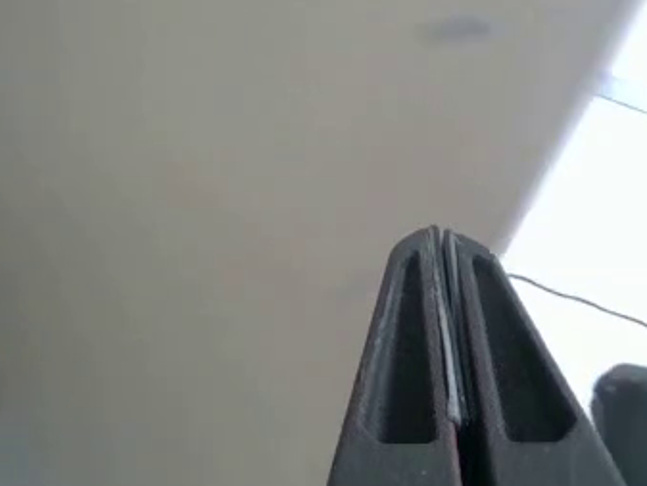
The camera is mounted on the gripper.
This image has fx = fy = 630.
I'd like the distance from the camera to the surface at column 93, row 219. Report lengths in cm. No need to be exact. Roughly 43 cm.
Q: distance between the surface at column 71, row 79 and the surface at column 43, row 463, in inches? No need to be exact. 15 in
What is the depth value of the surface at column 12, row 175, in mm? Roughly 406 mm from the viewpoint.
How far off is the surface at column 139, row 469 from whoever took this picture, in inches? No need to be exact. 24 in or so.
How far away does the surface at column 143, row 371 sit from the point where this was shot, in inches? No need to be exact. Somewhere near 20 in.
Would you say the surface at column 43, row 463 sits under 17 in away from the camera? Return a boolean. False
